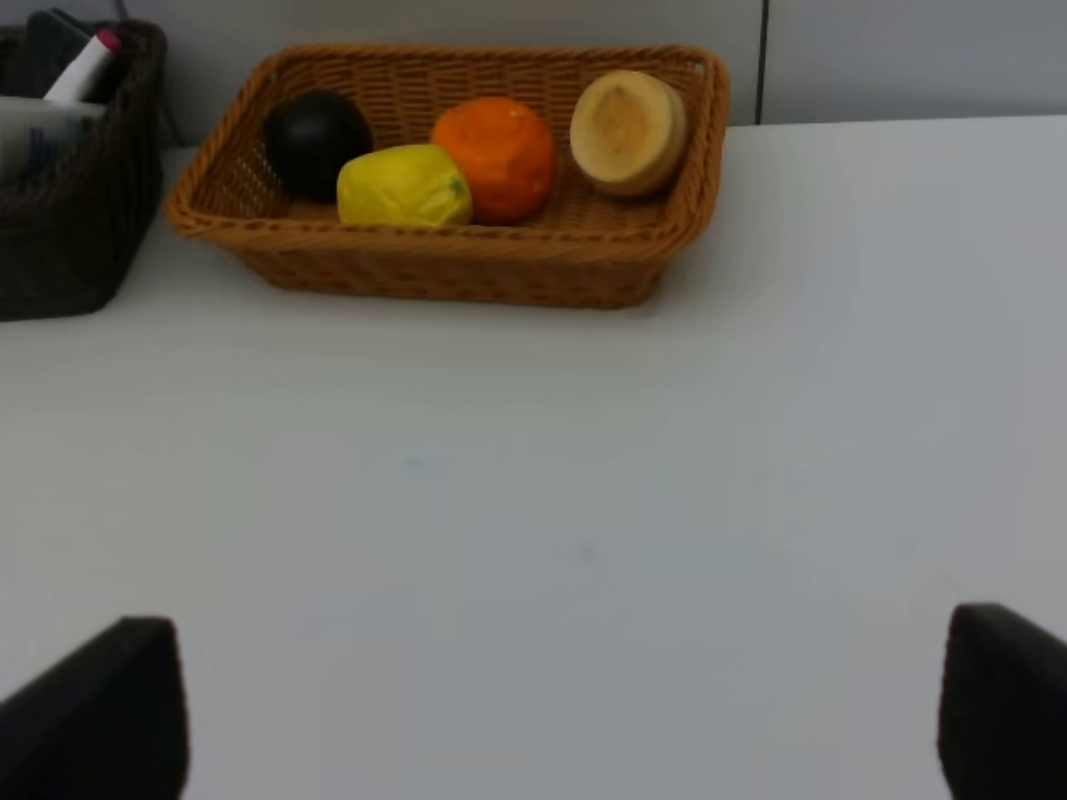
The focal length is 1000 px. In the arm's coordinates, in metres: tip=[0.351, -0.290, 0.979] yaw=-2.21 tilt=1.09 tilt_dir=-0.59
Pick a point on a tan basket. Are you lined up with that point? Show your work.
Tan basket: at (594, 250)
Where the gripper would land, going straight down: below the picture
Error right in the picture ~ 0.006 m
Error up in the picture ~ 0.324 m
Picture right, in the arm's axes = (cos(yaw), sin(yaw)) = (cos(-2.21), sin(-2.21)) = (-0.597, -0.803)
Picture up, in the arm's axes = (-sin(yaw), cos(yaw)) = (0.803, -0.597)
Move = error right * picture right + error up * picture up = 0.006 * (-0.597, -0.803) + 0.324 * (0.803, -0.597) = (0.257, -0.198) m
Goal = tip + move = (0.351, -0.290) + (0.257, -0.198) = (0.608, -0.488) m
Distance to move = sqrt(0.257**2 + (-0.198)**2) = 0.324 m
Lined up (within 0.02 m)? 0.324 >= 0.02, so no
